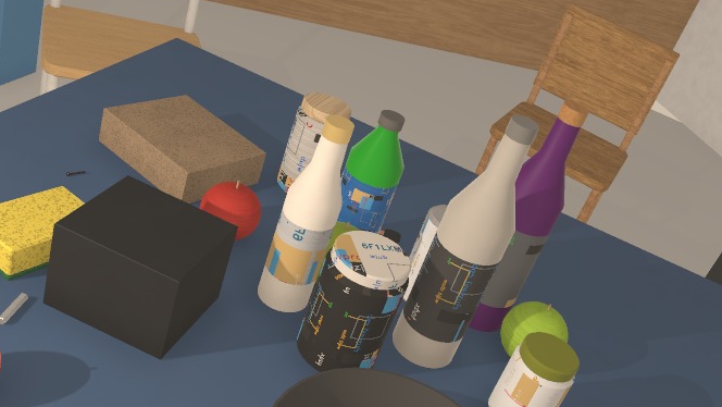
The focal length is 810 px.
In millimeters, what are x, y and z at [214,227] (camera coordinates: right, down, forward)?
(-150, 25, 840)

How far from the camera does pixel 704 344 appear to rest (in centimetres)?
114.1

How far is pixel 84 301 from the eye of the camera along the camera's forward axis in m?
0.799

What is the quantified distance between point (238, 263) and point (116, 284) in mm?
210

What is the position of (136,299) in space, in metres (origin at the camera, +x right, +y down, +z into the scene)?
(-0.212, 0.091, 0.777)

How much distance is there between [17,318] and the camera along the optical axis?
792 mm

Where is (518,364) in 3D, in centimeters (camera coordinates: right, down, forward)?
(16.4, 16.8, 83.5)

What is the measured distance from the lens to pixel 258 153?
1101 millimetres

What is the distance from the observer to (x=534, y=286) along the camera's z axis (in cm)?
113.0

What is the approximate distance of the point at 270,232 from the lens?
104.4 cm

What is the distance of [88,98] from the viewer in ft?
3.898

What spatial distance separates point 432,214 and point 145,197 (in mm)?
326

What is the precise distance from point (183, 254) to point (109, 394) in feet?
0.473

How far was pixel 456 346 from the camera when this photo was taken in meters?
0.912

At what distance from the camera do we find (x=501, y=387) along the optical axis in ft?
2.810
